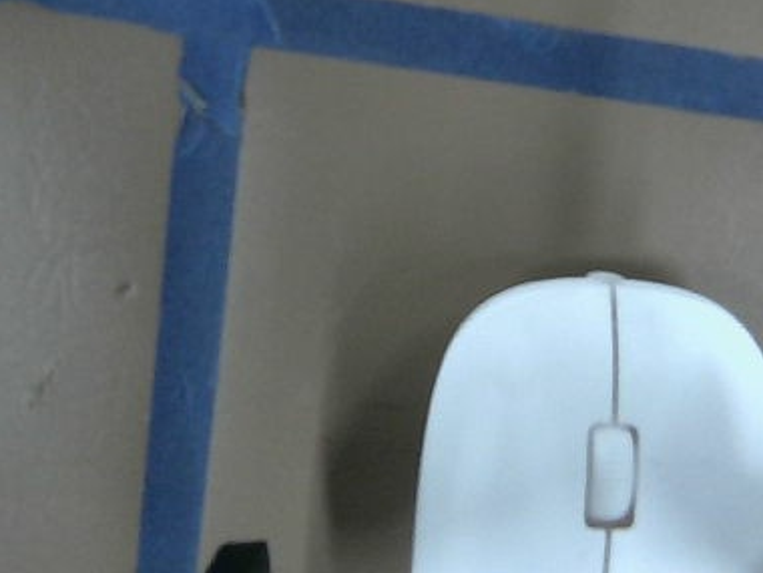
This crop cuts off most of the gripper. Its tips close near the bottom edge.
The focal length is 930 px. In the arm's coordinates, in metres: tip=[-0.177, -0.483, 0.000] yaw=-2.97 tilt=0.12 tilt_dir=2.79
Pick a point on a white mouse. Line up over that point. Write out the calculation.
White mouse: pixel (593, 503)
Where the gripper would land: (548, 557)
Error right in the picture: about 0.004 m
Error up in the picture: about 0.019 m
Picture right, in the arm's axes = (cos(yaw), sin(yaw)) = (cos(-2.97), sin(-2.97)) = (-0.985, -0.171)
Picture up, in the arm's axes = (-sin(yaw), cos(yaw)) = (0.171, -0.985)
Move = error right * picture right + error up * picture up = 0.004 * (-0.985, -0.171) + 0.019 * (0.171, -0.985) = (-0.001, -0.019) m
Goal = tip + move = (-0.177, -0.483) + (-0.001, -0.019) = (-0.178, -0.502) m
Length of the move = sqrt((-0.001)^2 + (-0.019)^2) = 0.019 m
Already lined up (within 0.02 m)? 0.019 < 0.02, so yes
